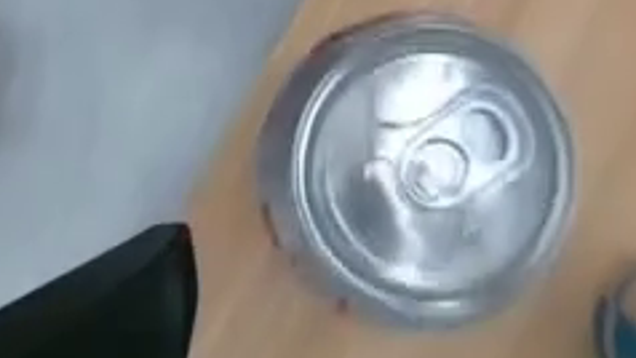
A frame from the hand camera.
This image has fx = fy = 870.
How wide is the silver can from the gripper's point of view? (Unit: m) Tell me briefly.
0.060 m

